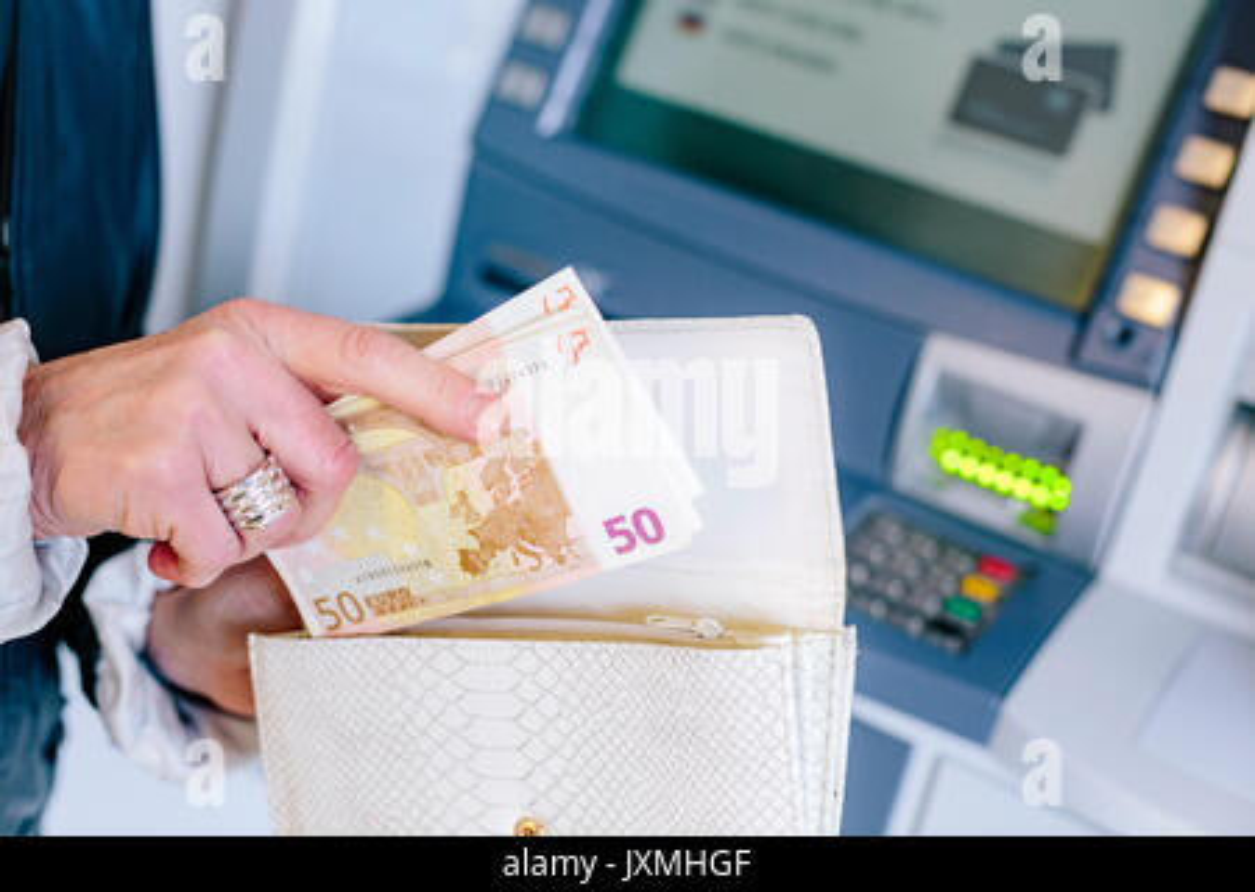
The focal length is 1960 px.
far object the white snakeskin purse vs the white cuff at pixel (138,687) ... The white cuff
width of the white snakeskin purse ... 20.1 cm
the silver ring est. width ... 2.1 cm
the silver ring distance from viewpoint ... 58.0 cm
